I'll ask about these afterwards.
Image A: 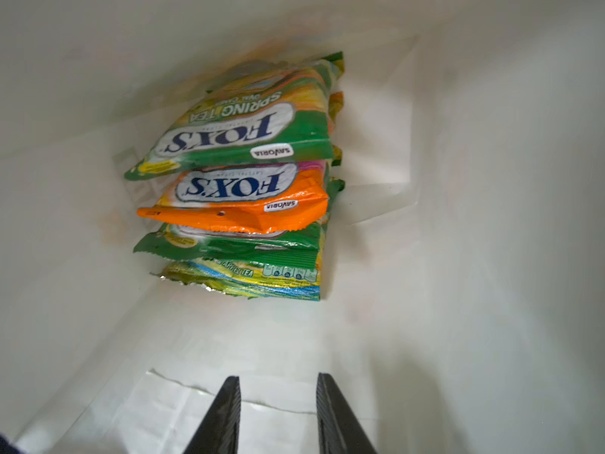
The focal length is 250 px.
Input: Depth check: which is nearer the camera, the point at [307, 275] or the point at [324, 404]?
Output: the point at [324, 404]
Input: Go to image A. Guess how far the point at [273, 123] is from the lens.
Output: approximately 16.7 centimeters
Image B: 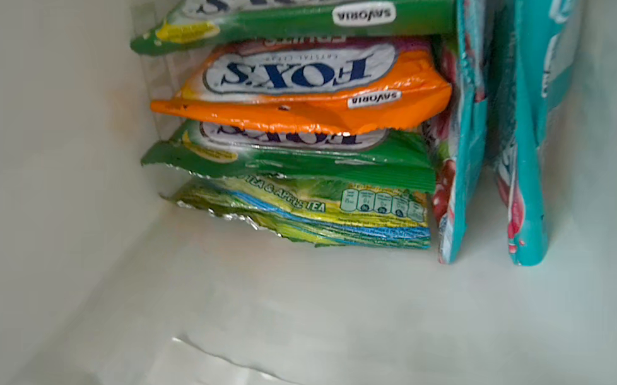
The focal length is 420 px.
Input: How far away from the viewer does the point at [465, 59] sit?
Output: approximately 16.8 centimeters
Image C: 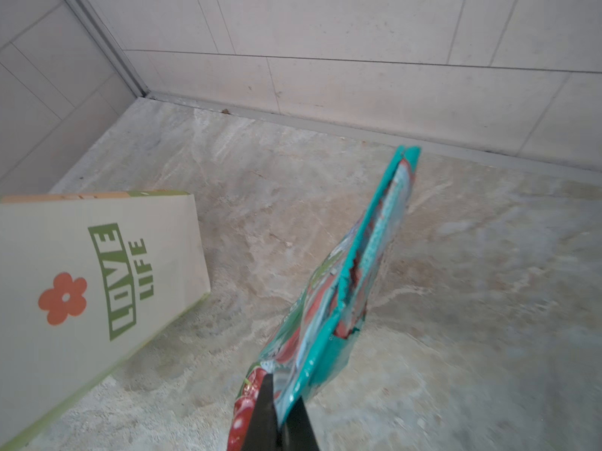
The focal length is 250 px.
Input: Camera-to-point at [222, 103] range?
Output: approximately 46.7 centimeters
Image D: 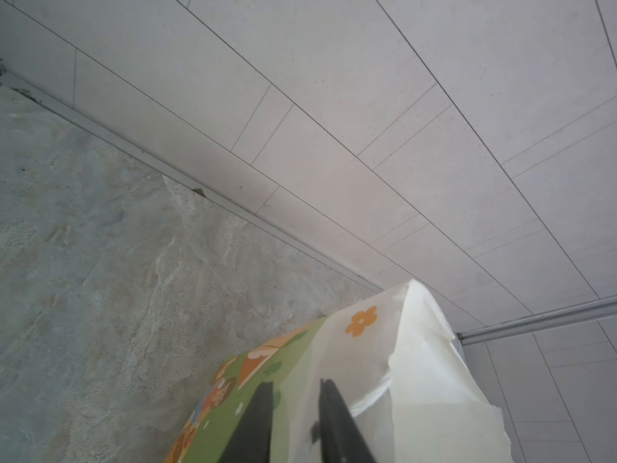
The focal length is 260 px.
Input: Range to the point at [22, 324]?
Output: approximately 22.3 centimeters
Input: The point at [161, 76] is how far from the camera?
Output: approximately 33.2 centimeters
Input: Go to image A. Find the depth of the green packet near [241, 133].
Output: approximately 16.8 centimeters
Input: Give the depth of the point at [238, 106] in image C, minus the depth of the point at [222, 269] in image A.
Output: 26.1 centimeters
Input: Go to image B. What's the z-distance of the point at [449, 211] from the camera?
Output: approximately 19.0 centimeters
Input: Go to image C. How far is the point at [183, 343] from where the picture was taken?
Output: approximately 26.4 centimeters
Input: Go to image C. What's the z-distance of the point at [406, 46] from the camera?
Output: approximately 27.1 centimeters
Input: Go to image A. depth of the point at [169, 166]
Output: approximately 17.3 centimeters
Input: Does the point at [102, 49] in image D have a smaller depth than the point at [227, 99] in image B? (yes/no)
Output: no
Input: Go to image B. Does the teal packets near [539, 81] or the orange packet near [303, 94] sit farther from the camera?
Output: the orange packet
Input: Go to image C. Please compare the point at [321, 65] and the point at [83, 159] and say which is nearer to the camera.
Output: the point at [321, 65]
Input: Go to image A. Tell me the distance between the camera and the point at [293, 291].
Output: approximately 18.9 centimeters
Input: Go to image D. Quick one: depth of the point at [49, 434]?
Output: approximately 20.3 centimeters
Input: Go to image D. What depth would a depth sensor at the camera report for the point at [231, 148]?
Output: approximately 40.4 centimeters
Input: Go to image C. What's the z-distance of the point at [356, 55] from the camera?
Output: approximately 29.5 centimeters
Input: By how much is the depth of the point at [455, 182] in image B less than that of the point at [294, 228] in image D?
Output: 34.8 centimeters
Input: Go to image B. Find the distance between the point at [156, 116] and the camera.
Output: approximately 22.1 centimeters
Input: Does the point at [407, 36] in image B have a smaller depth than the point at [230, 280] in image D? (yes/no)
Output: yes
